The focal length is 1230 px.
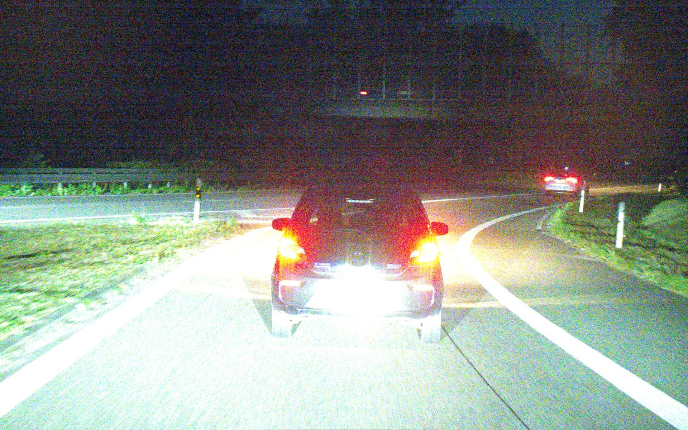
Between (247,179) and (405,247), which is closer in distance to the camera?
(405,247)

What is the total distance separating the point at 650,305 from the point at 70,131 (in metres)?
60.9

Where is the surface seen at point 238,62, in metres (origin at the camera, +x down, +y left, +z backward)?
(-9.49, 6.65, -79.34)

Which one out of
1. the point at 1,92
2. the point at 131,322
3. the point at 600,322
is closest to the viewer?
the point at 131,322

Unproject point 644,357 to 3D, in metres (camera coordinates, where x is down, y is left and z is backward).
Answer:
(1.35, -2.80, -11.35)

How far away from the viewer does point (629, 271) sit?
22.7m

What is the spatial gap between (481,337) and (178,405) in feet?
15.8

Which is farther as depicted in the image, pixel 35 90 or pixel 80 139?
pixel 80 139

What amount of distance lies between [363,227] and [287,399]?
252 centimetres

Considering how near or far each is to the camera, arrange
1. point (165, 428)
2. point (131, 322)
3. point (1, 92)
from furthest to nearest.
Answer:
1. point (1, 92)
2. point (131, 322)
3. point (165, 428)

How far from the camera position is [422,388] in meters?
9.28

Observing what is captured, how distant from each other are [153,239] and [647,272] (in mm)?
9396

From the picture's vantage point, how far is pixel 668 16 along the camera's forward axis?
36.9m

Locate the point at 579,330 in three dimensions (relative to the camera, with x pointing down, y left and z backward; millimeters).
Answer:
(1293, -2580, -13311)

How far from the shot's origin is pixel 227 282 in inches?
662

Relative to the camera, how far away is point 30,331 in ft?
35.7

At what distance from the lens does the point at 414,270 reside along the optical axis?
34.2 ft

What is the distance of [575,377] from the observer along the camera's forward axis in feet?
33.1

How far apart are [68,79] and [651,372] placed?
60592 millimetres

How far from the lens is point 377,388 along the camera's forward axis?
9.10 m

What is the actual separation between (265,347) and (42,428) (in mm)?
3867

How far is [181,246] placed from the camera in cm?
2137

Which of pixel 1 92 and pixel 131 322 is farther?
pixel 1 92
